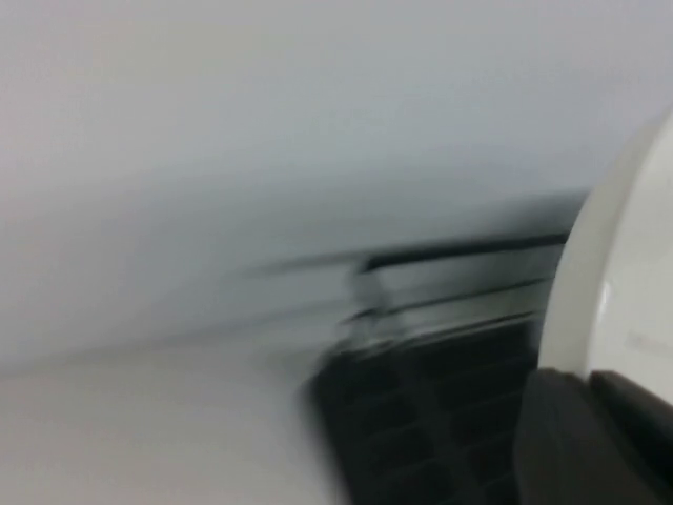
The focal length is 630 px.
the point at (228, 64) ↔ the point at (522, 256) distance (millimetres) = 329
the point at (136, 123) ↔ the point at (35, 336) distance (millimetres) = 168
the point at (146, 267) ↔ the point at (371, 475) distance (millimetres) = 207
the point at (228, 64)/the point at (35, 336) closer to camera = point at (228, 64)
measured depth of the point at (146, 267) (millimetres) = 408
